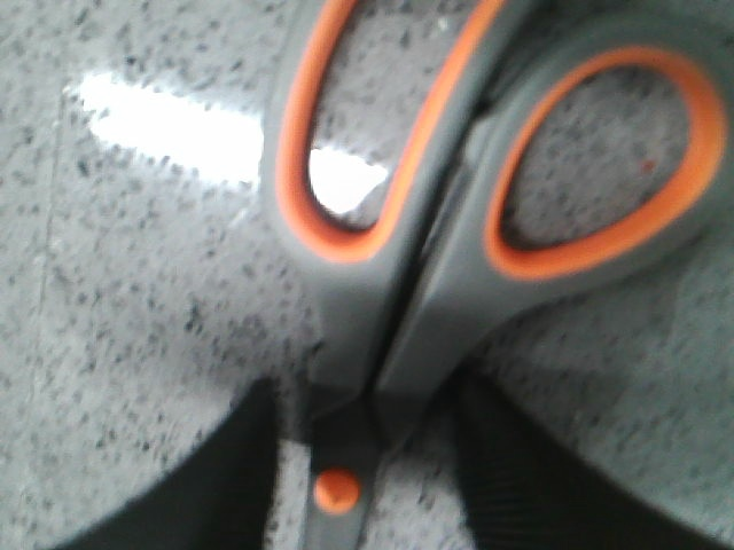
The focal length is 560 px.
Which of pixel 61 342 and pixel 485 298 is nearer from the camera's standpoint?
pixel 485 298

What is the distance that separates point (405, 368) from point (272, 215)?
0.04 m

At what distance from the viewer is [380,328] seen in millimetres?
111

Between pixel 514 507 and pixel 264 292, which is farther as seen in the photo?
pixel 264 292

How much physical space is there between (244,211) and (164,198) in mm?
17

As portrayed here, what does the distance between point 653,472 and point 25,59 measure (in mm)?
155

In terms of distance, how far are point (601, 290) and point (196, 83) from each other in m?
0.09

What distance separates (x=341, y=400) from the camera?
0.12 m

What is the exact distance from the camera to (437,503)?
13.4cm

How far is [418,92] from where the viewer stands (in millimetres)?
104

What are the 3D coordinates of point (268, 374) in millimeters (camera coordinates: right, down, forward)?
(-23, 25, 127)

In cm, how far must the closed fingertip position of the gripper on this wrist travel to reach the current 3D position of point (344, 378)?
1.0

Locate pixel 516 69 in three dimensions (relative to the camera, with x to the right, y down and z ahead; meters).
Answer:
(0.024, -0.033, 0.095)

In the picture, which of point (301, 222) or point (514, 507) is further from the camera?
point (301, 222)

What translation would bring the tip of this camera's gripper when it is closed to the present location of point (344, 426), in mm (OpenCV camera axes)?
(-6, 4, 5)

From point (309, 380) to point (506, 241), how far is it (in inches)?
2.03

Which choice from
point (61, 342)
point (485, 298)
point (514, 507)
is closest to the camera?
point (514, 507)

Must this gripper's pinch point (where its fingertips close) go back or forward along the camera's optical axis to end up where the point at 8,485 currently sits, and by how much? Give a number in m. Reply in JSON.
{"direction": "forward", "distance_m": 0.028}

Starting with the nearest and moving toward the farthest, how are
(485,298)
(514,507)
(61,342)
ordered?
(514,507) → (485,298) → (61,342)

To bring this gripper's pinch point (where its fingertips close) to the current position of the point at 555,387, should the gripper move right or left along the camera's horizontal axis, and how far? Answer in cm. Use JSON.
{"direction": "right", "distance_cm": 3.9}

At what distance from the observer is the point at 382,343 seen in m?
0.11

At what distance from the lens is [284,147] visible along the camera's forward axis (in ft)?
0.34

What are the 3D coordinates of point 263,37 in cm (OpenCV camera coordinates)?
(-2.0, -4.1, 10.4)

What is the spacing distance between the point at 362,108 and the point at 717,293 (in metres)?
0.08

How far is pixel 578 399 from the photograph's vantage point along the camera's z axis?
12.1cm

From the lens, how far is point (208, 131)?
0.11 meters

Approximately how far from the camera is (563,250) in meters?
0.10
